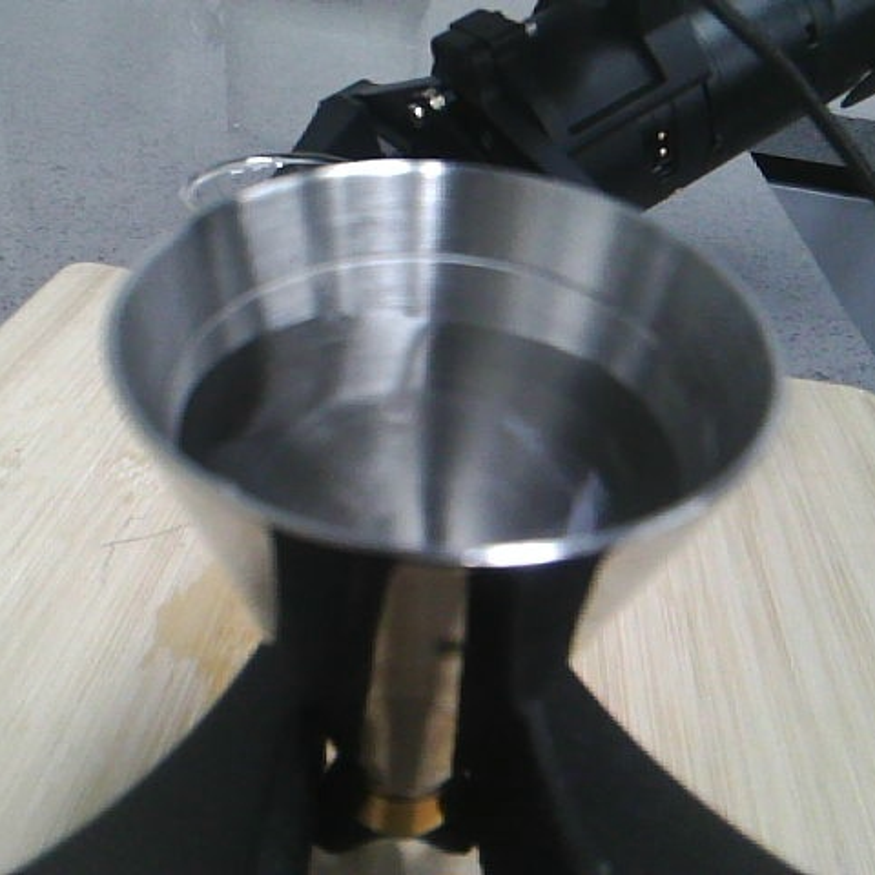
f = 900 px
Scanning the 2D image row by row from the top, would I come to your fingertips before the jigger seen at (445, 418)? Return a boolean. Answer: False
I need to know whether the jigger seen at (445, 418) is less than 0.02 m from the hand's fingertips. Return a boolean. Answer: False
